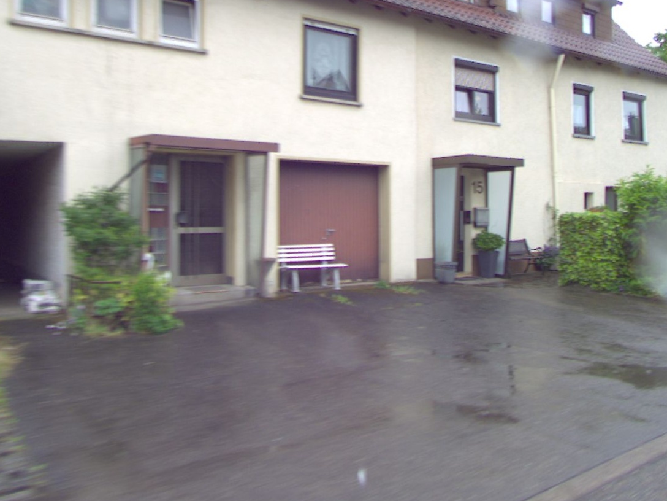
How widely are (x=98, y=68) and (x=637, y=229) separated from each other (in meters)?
9.34

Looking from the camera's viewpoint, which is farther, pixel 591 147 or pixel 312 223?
pixel 591 147

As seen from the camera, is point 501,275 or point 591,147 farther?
point 591,147

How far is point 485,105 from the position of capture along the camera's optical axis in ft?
45.0

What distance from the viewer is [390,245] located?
11.8 meters

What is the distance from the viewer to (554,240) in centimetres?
1462

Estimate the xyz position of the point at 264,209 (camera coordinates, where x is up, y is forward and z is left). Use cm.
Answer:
(61, 941, 108)

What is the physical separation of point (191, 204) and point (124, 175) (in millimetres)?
1445

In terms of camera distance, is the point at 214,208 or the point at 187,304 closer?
the point at 187,304

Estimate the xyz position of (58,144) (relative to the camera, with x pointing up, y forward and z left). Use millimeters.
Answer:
(1478, 8558, 4023)

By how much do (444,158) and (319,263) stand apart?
332cm

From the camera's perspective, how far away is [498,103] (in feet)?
44.3

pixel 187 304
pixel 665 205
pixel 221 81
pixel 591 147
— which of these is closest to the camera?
pixel 187 304

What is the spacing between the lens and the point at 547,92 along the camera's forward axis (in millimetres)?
14520

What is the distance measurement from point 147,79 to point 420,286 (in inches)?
235

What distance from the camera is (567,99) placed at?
1498 centimetres

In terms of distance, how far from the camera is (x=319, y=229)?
36.4ft

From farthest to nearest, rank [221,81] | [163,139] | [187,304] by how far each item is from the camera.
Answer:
[221,81] > [187,304] > [163,139]

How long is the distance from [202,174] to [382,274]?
13.7 feet

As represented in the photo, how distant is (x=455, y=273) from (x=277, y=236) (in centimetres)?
363

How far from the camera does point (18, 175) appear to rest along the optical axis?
37.5 feet

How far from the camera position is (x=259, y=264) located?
974 centimetres

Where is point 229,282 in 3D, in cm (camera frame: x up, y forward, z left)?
(-50, 976, 168)
